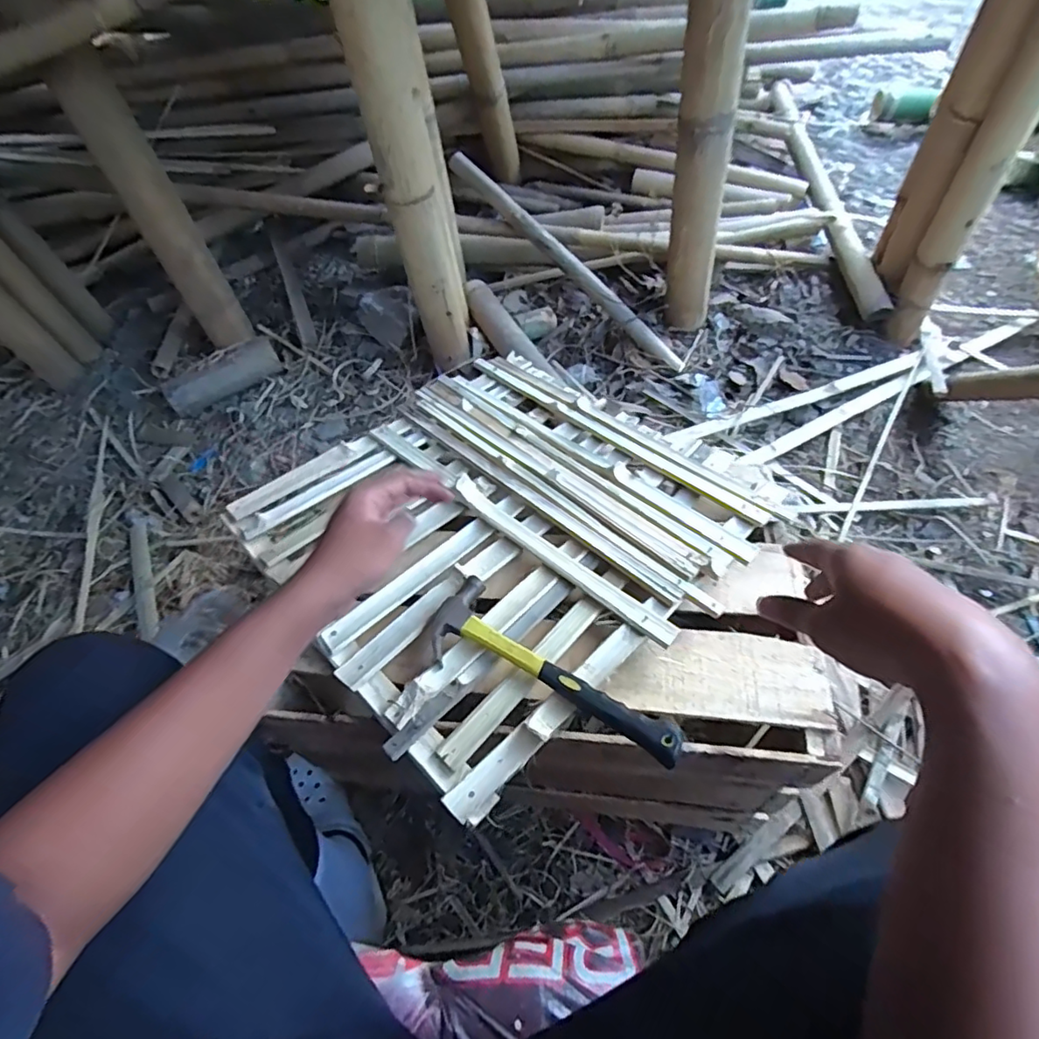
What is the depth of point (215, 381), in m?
1.29
